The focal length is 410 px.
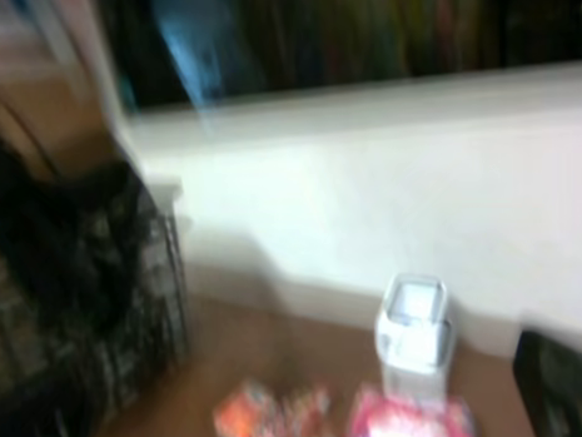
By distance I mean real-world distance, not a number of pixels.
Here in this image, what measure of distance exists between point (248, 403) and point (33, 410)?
0.62 meters

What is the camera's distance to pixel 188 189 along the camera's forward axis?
3.248ft

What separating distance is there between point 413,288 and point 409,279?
17 mm

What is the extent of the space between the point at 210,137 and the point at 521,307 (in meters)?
0.68

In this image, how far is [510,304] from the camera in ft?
2.06

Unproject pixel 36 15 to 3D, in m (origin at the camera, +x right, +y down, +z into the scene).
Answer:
(-0.694, -0.555, 1.110)

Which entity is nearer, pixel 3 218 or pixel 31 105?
pixel 3 218

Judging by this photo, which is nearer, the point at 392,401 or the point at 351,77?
the point at 392,401

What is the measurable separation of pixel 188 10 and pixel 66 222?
0.79m

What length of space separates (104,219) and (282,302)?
24.18 inches

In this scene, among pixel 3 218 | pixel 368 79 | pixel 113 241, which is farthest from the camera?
pixel 368 79

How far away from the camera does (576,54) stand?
1.911 feet

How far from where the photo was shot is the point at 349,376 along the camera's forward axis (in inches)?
25.66

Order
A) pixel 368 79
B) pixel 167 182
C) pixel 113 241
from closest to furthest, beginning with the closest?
pixel 113 241 < pixel 368 79 < pixel 167 182

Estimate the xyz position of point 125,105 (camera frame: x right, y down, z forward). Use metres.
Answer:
(-0.477, -0.326, 1.178)

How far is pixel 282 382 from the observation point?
0.67 m

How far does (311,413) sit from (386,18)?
0.67 meters

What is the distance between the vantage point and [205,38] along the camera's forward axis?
94.2 centimetres

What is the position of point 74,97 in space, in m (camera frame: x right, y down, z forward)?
(-0.633, -0.356, 1.190)

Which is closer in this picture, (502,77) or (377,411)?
(377,411)

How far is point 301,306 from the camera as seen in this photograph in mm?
889

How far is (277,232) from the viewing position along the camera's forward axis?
866mm

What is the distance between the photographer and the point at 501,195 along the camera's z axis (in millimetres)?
587
